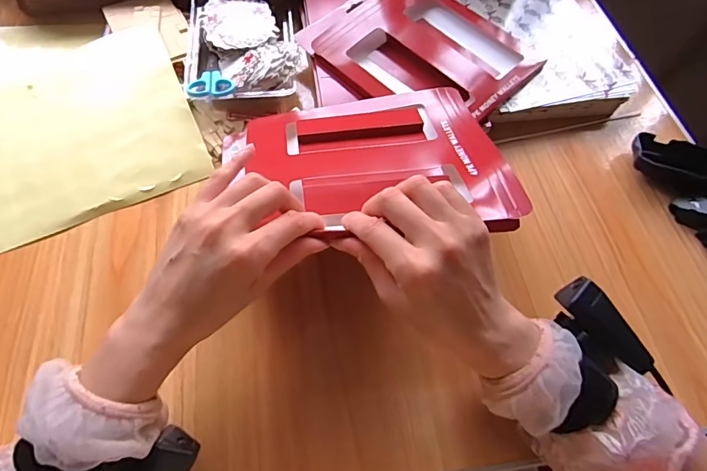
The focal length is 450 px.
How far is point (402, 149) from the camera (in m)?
0.403
